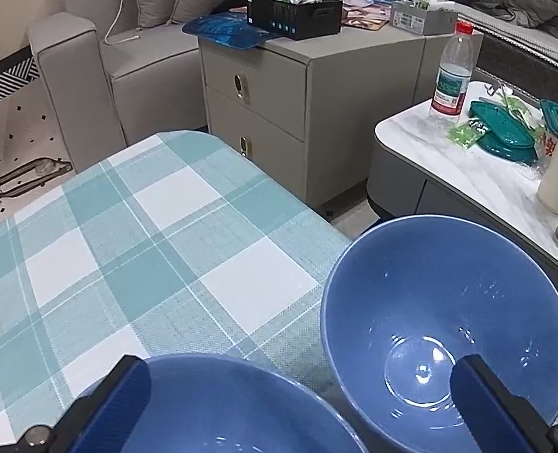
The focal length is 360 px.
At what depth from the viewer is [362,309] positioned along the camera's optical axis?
22.5 centimetres

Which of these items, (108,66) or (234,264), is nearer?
(234,264)

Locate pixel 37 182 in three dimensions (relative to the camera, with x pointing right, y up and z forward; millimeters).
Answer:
(-927, 186, 1144)

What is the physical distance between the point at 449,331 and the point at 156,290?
0.806 feet

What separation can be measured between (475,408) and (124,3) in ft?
5.517

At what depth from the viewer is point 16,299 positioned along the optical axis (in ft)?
0.960

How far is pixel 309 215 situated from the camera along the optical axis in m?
0.360

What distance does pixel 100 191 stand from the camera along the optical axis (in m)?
0.397

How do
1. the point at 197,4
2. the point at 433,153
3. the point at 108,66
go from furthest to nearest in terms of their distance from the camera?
the point at 197,4, the point at 108,66, the point at 433,153

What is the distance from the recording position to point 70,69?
0.790 m

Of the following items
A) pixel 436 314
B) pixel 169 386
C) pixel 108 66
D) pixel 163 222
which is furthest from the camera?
pixel 108 66

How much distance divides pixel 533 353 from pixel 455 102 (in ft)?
1.831

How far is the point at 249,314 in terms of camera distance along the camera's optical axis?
0.932 ft

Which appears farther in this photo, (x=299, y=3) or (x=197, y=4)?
(x=197, y=4)

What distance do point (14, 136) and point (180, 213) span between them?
1611 mm

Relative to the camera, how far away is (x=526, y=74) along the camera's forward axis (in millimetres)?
1070

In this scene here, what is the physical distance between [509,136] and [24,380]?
0.879m

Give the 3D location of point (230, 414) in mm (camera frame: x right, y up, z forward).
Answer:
(-28, -100, 173)

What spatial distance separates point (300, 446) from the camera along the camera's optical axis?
0.515ft

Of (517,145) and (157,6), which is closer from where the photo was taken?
(517,145)

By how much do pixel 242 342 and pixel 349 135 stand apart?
0.588 metres

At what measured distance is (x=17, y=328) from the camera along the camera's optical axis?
270 mm

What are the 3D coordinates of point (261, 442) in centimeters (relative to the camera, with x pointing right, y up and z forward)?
(-1.1, -11.9, 17.2)
